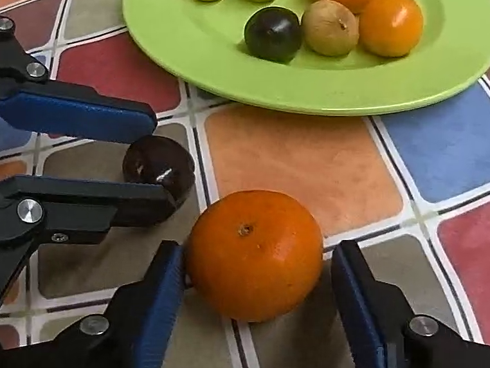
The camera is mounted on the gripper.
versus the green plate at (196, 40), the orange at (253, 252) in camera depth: closer
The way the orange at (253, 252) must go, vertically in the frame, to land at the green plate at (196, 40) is up.
